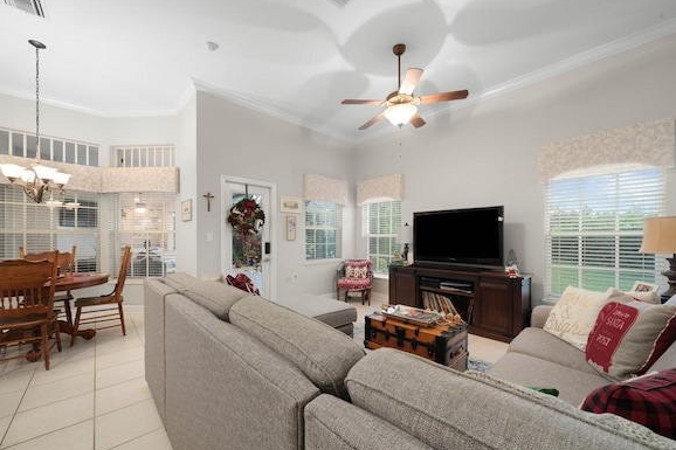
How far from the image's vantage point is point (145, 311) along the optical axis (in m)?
2.13

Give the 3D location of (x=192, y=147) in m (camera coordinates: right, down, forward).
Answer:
(-2.00, -1.06, 3.93)

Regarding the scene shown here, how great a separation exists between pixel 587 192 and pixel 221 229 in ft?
14.8

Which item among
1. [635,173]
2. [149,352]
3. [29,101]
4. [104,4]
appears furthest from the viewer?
[29,101]

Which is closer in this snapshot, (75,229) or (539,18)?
(539,18)

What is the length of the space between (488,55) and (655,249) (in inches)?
94.6

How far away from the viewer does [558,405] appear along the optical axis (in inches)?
20.5

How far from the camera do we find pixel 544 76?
3.48 metres

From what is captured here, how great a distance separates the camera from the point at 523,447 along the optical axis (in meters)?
0.43

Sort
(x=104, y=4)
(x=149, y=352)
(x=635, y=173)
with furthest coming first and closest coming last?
(x=635, y=173)
(x=104, y=4)
(x=149, y=352)

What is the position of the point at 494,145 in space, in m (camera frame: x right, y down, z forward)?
(2.11, -1.07, 3.92)

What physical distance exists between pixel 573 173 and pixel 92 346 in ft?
18.2

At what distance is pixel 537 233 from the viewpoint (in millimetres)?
3562

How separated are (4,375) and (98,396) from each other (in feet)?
3.29

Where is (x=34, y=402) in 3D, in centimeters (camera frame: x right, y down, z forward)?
(-215, 126, 201)

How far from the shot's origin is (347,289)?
4827mm

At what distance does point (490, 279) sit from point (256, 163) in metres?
3.57

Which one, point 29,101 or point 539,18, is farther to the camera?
point 29,101

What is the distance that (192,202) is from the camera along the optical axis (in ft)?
12.7

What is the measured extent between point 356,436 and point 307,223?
4.64m

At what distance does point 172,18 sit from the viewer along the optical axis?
266 centimetres

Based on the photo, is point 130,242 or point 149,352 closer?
point 149,352

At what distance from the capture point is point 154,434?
1763 mm
